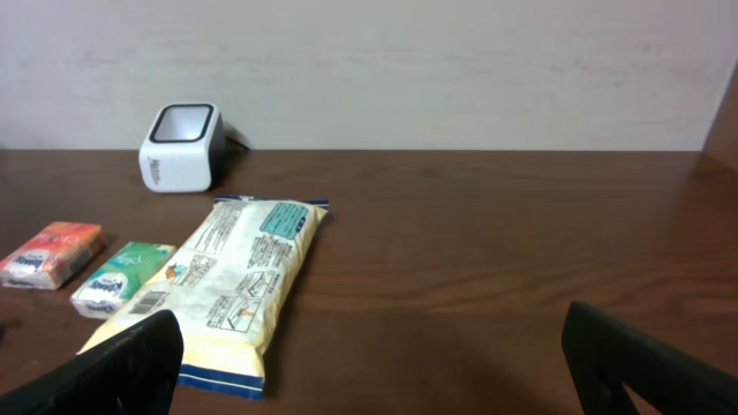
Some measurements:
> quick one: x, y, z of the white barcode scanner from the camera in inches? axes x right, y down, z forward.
(-9.0, -2.8, 18.3)
